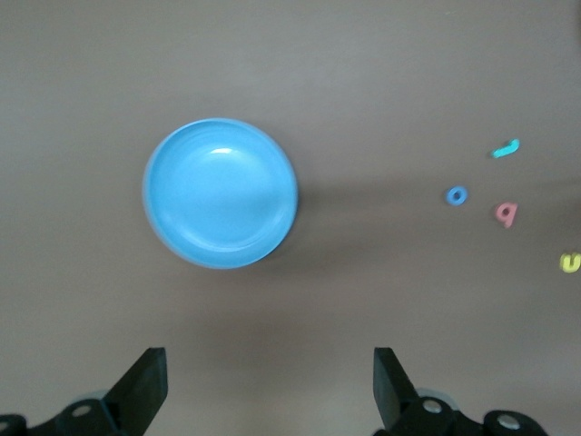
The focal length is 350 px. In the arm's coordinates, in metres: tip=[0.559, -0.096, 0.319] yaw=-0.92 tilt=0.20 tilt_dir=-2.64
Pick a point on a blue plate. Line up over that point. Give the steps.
Blue plate: at (221, 195)
Going straight down, the gripper lands at: (292, 202)
Offset right in the image ≈ -0.095 m
Offset up in the image ≈ 0.007 m
Image right, in the arm's axes = (cos(yaw), sin(yaw)) = (cos(-0.92), sin(-0.92)) = (0.606, -0.796)
Image up, in the arm's axes = (-sin(yaw), cos(yaw)) = (0.796, 0.606)
Move = offset right * image right + offset up * image up = -0.095 * (0.606, -0.796) + 0.007 * (0.796, 0.606) = (-0.052, 0.080) m
New position = tip + move = (0.559, -0.096) + (-0.052, 0.080) = (0.507, -0.016) m
Length of the move = sqrt((-0.052)^2 + 0.080^2) = 0.095 m
Lined up already (within 0.02 m)? 0.095 >= 0.02, so no
